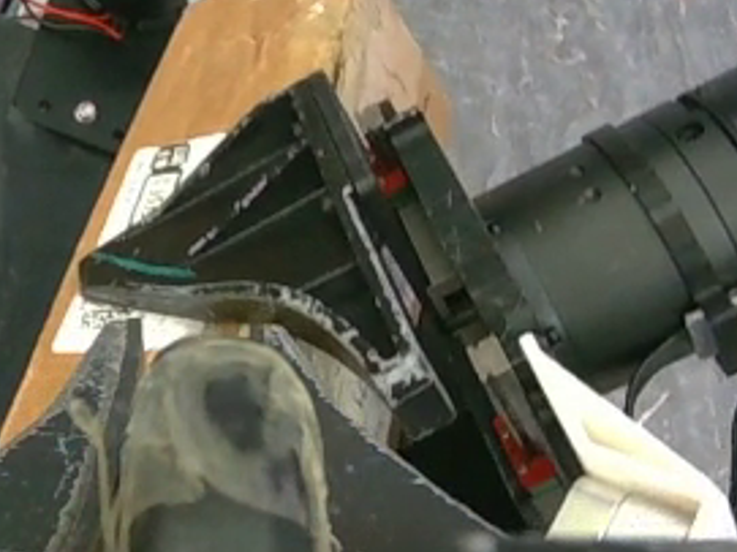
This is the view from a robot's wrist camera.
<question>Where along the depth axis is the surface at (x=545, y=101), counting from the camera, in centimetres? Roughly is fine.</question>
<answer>69 cm</answer>
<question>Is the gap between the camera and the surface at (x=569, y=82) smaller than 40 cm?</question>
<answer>No</answer>
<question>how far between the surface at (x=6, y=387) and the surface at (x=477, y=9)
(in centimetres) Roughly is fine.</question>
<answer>38 cm</answer>
